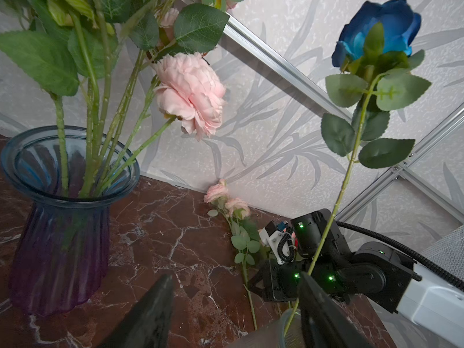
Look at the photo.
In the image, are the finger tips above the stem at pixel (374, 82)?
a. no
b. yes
a
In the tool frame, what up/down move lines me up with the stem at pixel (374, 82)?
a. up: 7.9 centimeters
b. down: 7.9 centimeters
a
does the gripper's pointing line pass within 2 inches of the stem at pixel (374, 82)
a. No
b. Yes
a
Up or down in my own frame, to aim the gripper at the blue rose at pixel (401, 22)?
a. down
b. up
b
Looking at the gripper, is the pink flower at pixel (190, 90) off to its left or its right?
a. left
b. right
a
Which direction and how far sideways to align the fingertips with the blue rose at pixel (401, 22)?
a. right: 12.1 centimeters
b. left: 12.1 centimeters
a
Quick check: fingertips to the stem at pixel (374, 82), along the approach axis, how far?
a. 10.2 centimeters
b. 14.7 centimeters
a
